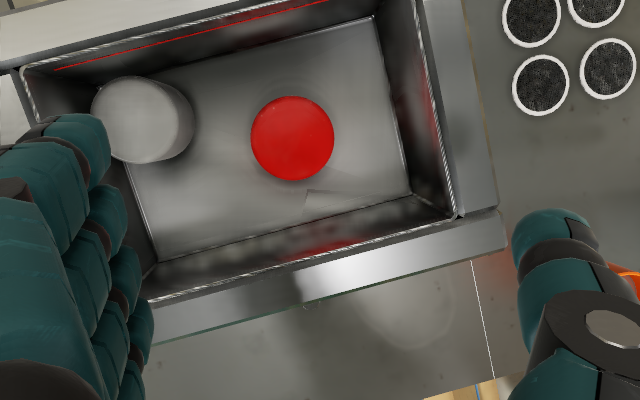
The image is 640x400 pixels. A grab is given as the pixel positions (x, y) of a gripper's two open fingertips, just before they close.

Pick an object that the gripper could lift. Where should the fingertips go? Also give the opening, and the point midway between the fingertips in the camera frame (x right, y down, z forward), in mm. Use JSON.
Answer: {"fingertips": [[239, 143], [343, 132]], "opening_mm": 85, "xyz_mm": [-23, -51, 342]}

